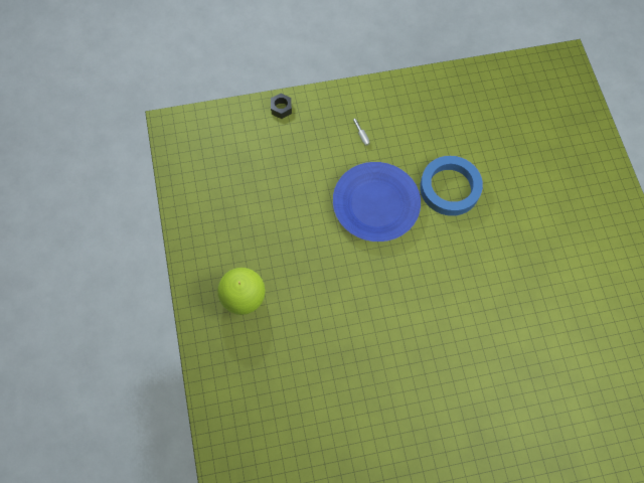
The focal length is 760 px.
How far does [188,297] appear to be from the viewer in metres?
1.277

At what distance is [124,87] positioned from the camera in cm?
227.1

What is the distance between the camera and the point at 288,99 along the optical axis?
55.35 inches

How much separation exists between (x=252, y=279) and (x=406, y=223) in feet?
0.962

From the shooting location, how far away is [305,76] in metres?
2.299

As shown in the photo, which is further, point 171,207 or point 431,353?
point 171,207

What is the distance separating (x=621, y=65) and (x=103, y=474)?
74.82 inches

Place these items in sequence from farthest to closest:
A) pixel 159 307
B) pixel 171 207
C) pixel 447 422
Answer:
pixel 159 307 > pixel 171 207 > pixel 447 422

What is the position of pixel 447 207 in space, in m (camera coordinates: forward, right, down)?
(1.324, 0.219, -0.059)

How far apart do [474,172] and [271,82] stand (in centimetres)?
109.1

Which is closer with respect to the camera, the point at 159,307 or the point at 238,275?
the point at 238,275

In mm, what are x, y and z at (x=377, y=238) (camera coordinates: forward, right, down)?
(1306, 96, -4)

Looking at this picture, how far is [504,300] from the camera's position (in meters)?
1.287

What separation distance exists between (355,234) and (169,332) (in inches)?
33.80

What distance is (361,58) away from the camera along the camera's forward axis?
7.637 ft

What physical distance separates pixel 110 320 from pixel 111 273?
0.437ft

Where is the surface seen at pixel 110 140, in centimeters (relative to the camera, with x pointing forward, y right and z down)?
(220.2, -61.7, -29.4)

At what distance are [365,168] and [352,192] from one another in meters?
0.051

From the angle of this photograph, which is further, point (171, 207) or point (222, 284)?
point (171, 207)

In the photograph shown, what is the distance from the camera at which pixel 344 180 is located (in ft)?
4.426

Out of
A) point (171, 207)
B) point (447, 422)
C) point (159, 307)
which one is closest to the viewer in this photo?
point (447, 422)

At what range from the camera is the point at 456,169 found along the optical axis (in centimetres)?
137.3

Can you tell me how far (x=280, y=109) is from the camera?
1397 millimetres
